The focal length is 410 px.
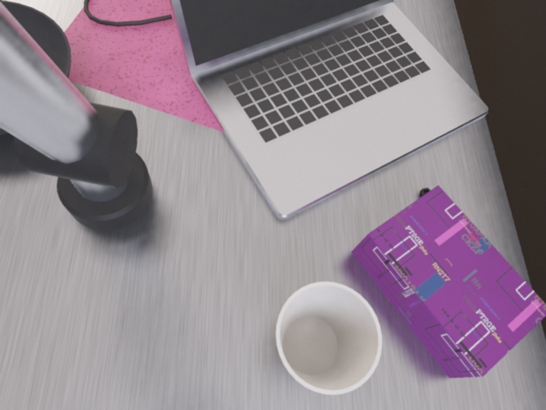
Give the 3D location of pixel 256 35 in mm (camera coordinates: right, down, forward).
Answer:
(-21, -216, 522)

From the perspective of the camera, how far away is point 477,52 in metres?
0.77

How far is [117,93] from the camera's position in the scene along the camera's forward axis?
0.50 metres

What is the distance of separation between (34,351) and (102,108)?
0.754ft

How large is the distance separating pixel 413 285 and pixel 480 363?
0.275 ft

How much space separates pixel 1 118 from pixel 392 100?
0.44 metres

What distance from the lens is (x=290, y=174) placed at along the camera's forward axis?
0.47 metres

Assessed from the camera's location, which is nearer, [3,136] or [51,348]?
[51,348]

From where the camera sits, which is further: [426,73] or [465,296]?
[426,73]

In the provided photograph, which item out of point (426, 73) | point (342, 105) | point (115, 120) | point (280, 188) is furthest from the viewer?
point (426, 73)

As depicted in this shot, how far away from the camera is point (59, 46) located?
1.577 ft

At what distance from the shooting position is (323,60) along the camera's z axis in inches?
21.41

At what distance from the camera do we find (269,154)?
47.5cm

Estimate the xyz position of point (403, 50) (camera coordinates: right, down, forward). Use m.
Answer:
(0.181, -0.214, 0.568)

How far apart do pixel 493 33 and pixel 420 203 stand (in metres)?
0.49

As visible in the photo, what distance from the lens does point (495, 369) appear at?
16.39 inches

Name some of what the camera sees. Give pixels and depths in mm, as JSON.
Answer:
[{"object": "box", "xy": [450, 285], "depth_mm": 385}, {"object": "cup", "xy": [329, 337], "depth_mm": 406}, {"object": "laptop", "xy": [319, 90], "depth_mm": 523}]

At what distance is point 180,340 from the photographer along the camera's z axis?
393 millimetres
